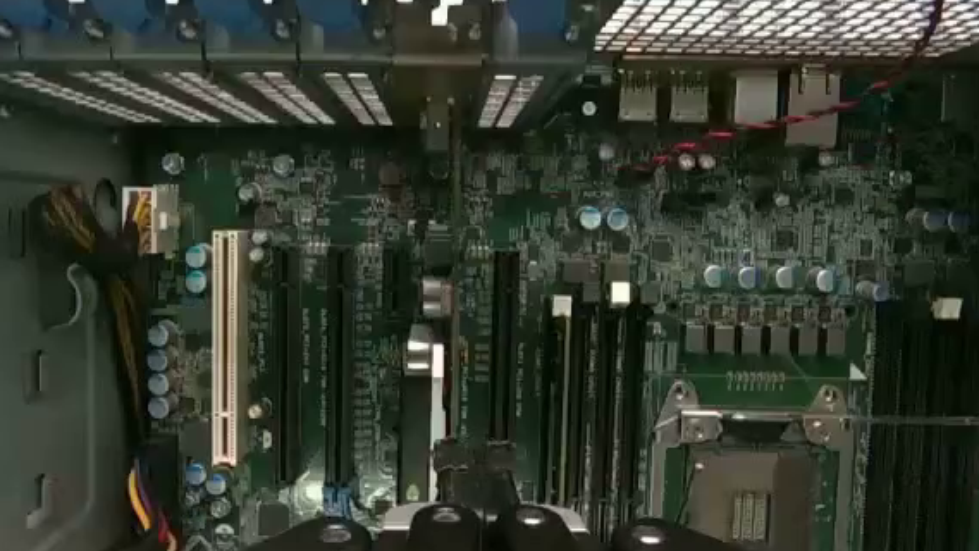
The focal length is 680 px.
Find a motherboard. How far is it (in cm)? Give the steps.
Position in the image: (637, 303)
Edge pixels: (149, 337), (970, 342)
Span in pixels = sqrt((970 - 149)^2 + (342 - 337)^2) = 821 px
Real span ≈ 30.4 cm
Distance = focal length * real span / span in pixels = 680 * 30.4 / 821 = 25.2 cm
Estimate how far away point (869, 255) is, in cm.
25.0
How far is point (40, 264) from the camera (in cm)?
20.2
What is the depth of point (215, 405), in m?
0.245
